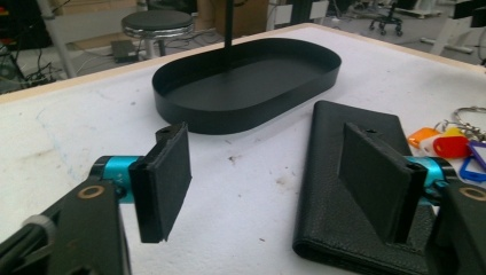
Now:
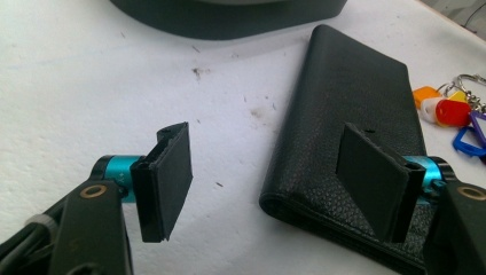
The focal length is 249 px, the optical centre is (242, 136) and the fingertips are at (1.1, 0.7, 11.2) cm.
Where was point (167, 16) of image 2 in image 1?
[205, 124]
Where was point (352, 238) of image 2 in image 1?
[368, 266]
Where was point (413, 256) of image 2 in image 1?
[420, 273]
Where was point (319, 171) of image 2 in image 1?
[333, 216]
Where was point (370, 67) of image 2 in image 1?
[366, 125]
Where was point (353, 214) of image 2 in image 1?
[365, 248]
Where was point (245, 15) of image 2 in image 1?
[260, 109]
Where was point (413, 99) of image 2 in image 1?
[407, 144]
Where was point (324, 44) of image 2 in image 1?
[324, 115]
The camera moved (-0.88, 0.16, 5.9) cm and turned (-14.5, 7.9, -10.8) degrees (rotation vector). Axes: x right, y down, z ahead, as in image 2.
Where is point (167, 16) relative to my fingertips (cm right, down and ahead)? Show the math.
Match in image 1: (205, 124)
Lens distortion: small
Corrected for the turn = (205, 124) rotated by (14.5, -7.9, 10.8) degrees = (176, 47)
Parallax in y = 47 - 16 = 31 px
Pixels from centre = 47 - 136 = -89 px
Depth = (focal length * move down - pixels from centre * move ahead) / parallax = (249 * 0.16 - (-89) * 5.9) / 31 = (39.84 - (-525.1)) / 31 = 564.94 / 31 = 18.2 cm
Right of the camera = (x - centre x) * depth / focal length = (167 - 242) * 18.2 / 249 = -5.5 cm
Down from the camera = (y - centre y) * depth / focal length = (16 - 136) * 18.2 / 249 = -8.8 cm
From the fingertips = (right, down, depth) - fingertips = (-5.5, -8.8, 18.2) - (1.1, 0.7, 11.2) = (-6.6, -9.5, 7.0) cm
Between the fingers? no
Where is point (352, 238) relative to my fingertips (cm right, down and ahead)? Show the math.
Match in image 1: (368, 266)
Lens distortion: small
Corrected for the turn = (368, 266) rotated by (14.5, -7.9, 10.8) degrees = (301, 205)
Parallax in x = 301 - 352 = -51 px
Pixels from centre = 301 - 242 = 59 px
Depth = (focal length * move right - pixels from centre * move ahead) / parallax = (249 * (-0.88) - 59 * 5.9) / (-51) = (-219.12 - 348.1) / (-51) = -567.22 / (-51) = 11.1 cm
Right of the camera = (x - centre x) * depth / focal length = (352 - 242) * 11.1 / 249 = 4.9 cm
Down from the camera = (y - centre y) * depth / focal length = (238 - 136) * 11.1 / 249 = 4.5 cm
From the fingertips = (right, down, depth) - fingertips = (4.9, 4.5, 11.1) - (1.1, 0.7, 11.2) = (3.8, 3.8, -0.1) cm
Between the fingers? no
